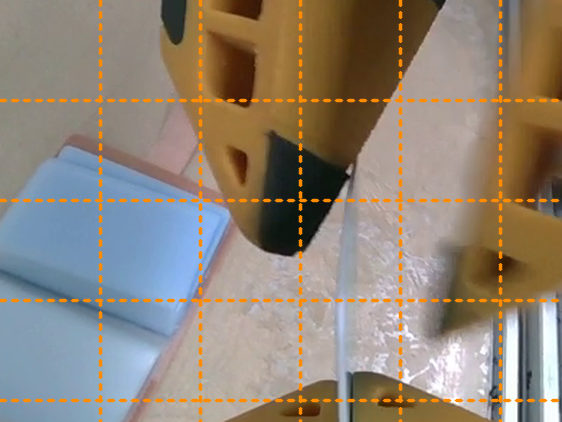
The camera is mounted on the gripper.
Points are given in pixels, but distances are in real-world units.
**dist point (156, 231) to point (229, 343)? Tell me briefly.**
I'd say 6.7 cm.

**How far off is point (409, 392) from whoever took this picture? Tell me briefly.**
Around 8.2 cm.

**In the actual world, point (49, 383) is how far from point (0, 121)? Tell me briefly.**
About 15.1 cm apart.

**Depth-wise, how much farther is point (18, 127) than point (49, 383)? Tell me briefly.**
6.6 cm.

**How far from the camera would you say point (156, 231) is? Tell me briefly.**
Roughly 29.0 cm.

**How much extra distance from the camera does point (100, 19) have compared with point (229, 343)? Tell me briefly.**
Approximately 8.4 cm.

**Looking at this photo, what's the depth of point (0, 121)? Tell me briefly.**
I'd estimate 32.3 cm.

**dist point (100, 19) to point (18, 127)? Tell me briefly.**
Just about 9.2 cm.

